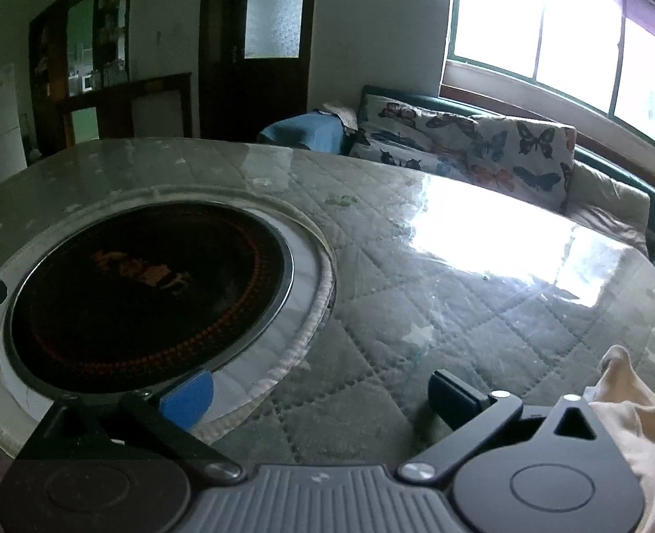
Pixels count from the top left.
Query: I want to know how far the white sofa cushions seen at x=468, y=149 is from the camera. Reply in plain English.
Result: Maybe 58.3 in.
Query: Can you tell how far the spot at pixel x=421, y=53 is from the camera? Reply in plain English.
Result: It's roughly 61.1 in from the lens.
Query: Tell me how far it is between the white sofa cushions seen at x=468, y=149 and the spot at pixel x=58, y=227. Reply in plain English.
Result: 65.0 in or so.
